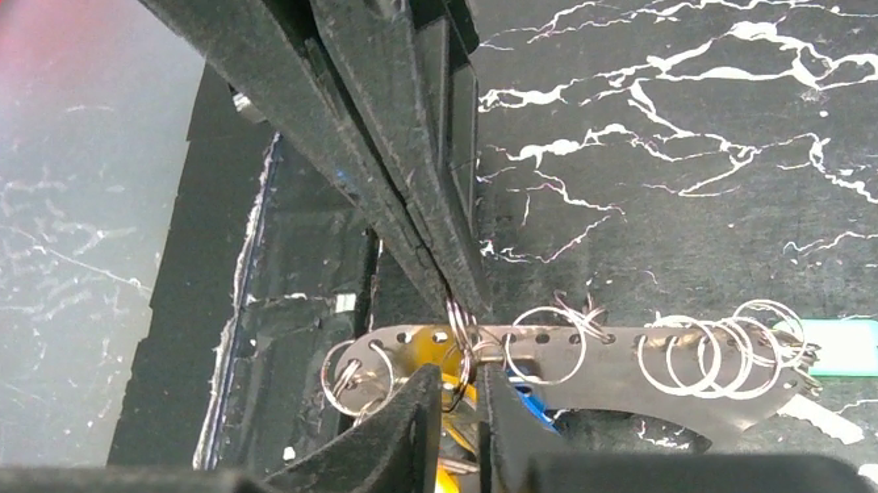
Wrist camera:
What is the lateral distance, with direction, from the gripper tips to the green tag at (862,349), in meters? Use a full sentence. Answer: Measured sideways from the fingers, the position of the green tag at (862,349) is 0.154 m to the right.
